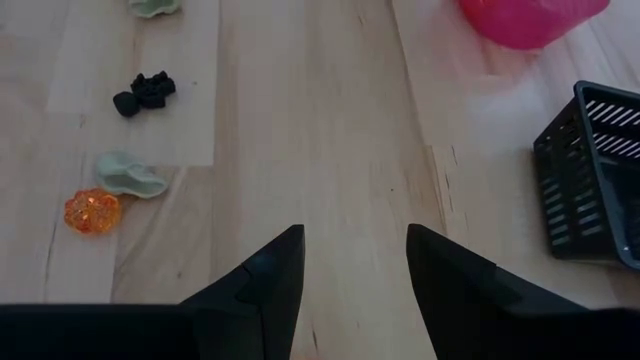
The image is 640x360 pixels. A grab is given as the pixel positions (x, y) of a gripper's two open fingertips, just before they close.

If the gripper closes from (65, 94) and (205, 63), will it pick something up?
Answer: No

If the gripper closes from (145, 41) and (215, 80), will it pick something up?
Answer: No

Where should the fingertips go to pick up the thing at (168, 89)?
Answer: [[114, 73], [183, 121]]

